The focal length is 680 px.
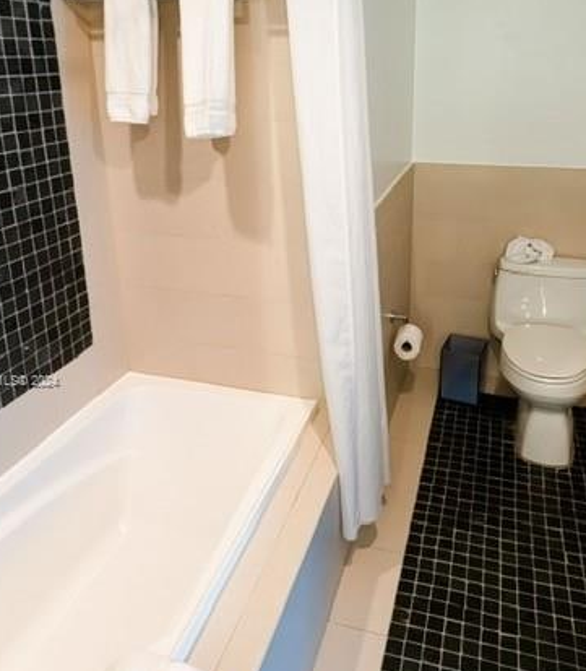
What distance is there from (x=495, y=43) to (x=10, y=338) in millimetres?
2045

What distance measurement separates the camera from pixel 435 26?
2.68 metres

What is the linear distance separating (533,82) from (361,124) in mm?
1378

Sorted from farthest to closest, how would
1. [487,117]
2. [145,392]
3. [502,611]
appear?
1. [487,117]
2. [145,392]
3. [502,611]

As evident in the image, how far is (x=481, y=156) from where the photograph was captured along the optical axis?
9.16 feet

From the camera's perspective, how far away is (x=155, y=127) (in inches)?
77.7

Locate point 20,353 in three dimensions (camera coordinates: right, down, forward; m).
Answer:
(-0.70, 0.05, 1.80)

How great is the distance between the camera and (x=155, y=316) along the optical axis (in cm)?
221

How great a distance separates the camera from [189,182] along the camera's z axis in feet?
6.56

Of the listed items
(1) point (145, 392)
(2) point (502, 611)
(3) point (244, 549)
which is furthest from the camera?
(1) point (145, 392)

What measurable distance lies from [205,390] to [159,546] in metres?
0.50

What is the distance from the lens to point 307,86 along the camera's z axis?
153cm

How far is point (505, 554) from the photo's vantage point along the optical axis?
205 centimetres

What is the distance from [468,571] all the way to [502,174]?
160 centimetres

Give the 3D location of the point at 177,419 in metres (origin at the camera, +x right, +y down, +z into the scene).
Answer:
(-0.36, 0.27, 2.17)

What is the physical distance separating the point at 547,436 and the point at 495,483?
278 millimetres

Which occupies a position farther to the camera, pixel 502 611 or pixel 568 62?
pixel 568 62

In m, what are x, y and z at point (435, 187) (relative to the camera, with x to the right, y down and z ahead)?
(0.60, -0.62, 2.88)

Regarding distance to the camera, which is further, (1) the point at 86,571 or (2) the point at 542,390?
(2) the point at 542,390

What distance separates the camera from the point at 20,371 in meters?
1.81

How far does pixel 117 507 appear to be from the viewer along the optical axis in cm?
205

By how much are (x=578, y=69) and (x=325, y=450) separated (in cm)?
178
